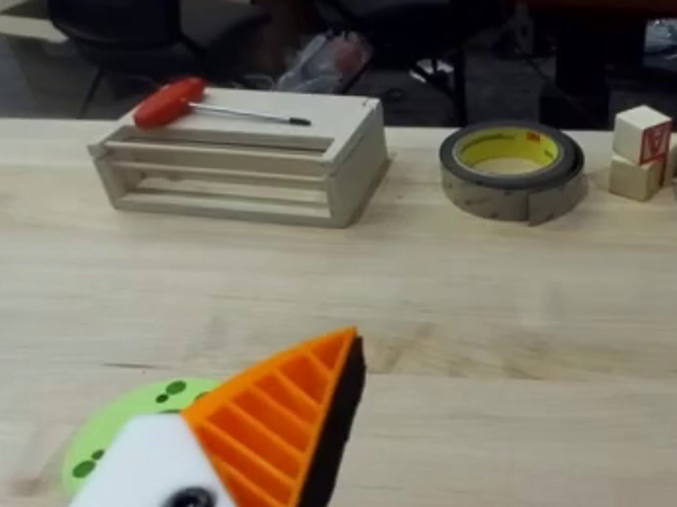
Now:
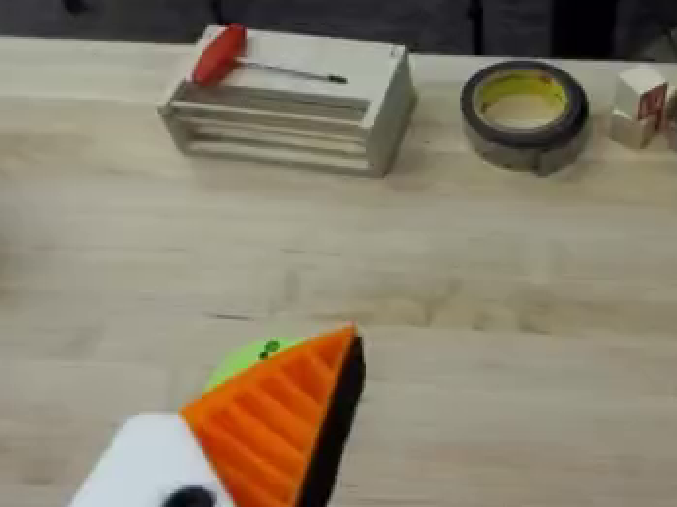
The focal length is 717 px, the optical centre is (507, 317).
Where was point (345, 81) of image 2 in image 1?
[308, 123]
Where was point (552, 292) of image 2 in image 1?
[549, 336]
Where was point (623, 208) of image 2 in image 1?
[630, 253]
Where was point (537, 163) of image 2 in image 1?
[527, 209]
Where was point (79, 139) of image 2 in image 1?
[2, 198]
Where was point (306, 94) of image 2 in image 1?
[262, 135]
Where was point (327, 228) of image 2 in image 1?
[274, 274]
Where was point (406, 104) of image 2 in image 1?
[378, 164]
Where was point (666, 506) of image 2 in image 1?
out of view
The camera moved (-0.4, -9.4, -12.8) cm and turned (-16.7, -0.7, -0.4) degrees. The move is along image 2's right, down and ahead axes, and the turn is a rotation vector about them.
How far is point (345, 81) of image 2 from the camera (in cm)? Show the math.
Match in image 1: (308, 123)
Lens distortion: small
Without the rotation = (308, 123) rotated by (16.7, 0.7, 0.4) degrees = (293, -129)
Parallax in y = -129 − 81 = -210 px
Pixels from centre = -129 − 317 = -446 px
Depth = (focal length × move down − pixels from centre × move ahead) / parallax = (717 × (-9.4) − (-446) × (-12.8)) / (-210) = (-6739.8 − 5708.8) / (-210) = -12448.6 / (-210) = 59.3 cm
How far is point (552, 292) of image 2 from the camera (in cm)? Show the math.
Match in image 1: (549, 336)
Lens distortion: small
Without the rotation = (549, 336) rotated by (16.7, 0.7, 0.4) degrees = (560, 123)
Parallax in y = 123 − 292 = -169 px
Pixels from centre = 123 − 317 = -194 px
Depth = (focal length × move down − pixels from centre × move ahead) / parallax = (717 × (-9.4) − (-194) × (-12.8)) / (-169) = (-6739.8 − 2483.2) / (-169) = -9223 / (-169) = 54.6 cm
